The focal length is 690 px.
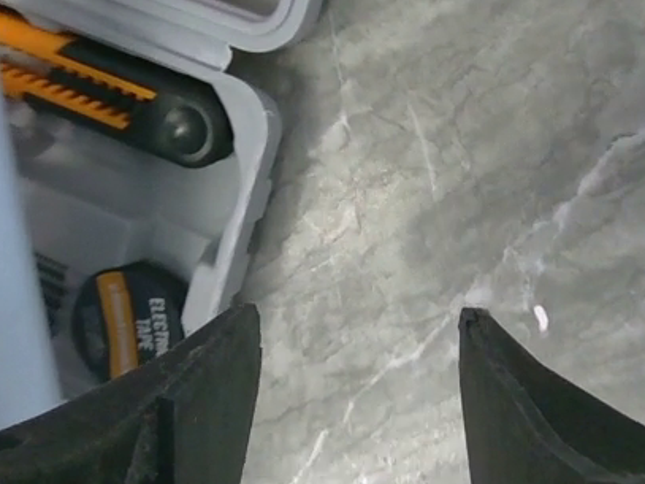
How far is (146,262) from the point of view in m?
0.234

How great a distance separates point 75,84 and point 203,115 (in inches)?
1.78

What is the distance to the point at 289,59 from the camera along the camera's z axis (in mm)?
214

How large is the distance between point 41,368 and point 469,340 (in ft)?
0.412

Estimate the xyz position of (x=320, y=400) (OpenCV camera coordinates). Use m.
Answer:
(0.000, 0.054, 0.235)

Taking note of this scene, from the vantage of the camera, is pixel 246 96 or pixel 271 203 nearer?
pixel 246 96

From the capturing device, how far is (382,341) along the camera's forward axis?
223 mm

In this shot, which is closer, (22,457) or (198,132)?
(22,457)

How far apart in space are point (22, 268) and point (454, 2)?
0.449 feet

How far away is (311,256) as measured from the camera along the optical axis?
8.87 inches

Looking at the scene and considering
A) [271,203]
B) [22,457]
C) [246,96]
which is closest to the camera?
[22,457]

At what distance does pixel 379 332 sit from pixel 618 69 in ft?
0.352

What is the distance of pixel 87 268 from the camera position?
0.235m

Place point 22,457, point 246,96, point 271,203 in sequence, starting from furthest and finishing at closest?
point 271,203
point 246,96
point 22,457

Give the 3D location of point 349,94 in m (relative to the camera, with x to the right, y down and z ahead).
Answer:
(0.009, -0.045, 0.210)

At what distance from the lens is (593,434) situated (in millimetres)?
75

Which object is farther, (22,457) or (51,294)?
(51,294)

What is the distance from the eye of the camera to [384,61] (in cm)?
20.4

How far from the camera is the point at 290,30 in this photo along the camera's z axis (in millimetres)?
188

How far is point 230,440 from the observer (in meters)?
0.120

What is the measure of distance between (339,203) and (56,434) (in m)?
0.147

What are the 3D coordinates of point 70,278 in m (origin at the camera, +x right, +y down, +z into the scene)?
(-0.084, 0.012, 0.239)

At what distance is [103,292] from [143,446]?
160 mm
